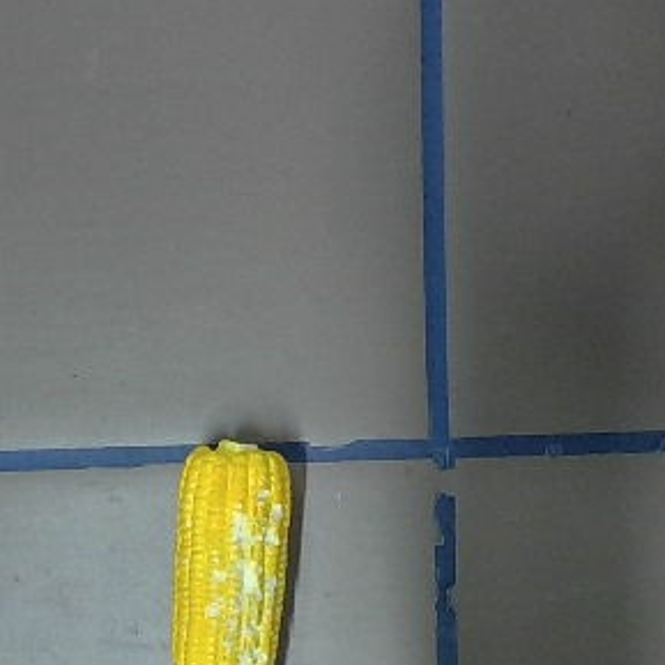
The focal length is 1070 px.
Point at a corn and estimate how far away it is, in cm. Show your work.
Location: (231, 631)
Endpoints: (170, 636), (281, 640)
Size in the image = sqrt((281 - 170)^2 + (640 - 636)^2) = 111 px
Real size ≈ 5.0 cm
Distance from the camera = focal length * real size / size in the image = 1070 * 5.0 / 111 = 48.2 cm
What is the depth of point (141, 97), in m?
0.49
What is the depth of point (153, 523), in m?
0.51
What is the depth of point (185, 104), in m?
0.49
